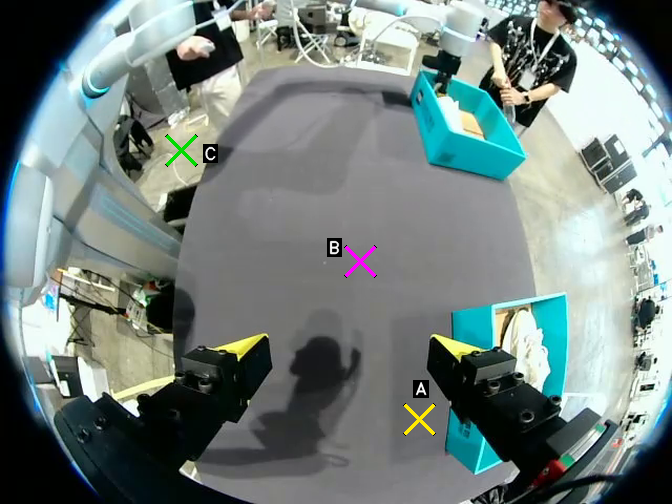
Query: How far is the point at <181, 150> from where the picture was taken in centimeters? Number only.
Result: 138
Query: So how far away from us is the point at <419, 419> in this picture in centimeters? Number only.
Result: 38
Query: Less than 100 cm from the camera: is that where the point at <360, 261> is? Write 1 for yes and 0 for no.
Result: 1
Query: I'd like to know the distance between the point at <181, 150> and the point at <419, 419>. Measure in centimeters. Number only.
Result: 236
